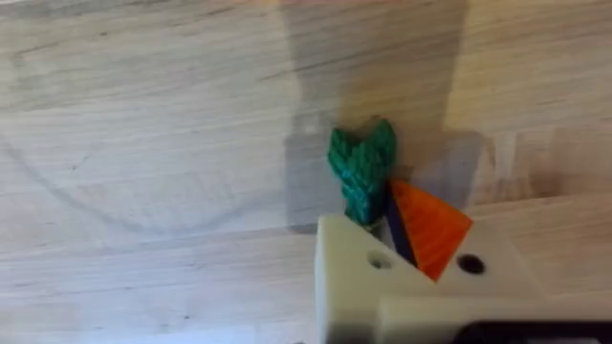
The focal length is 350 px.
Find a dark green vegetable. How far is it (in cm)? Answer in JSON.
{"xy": [363, 168], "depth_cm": 18.3}
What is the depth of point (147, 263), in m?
0.228
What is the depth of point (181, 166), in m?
0.190
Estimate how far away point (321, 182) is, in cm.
19.7
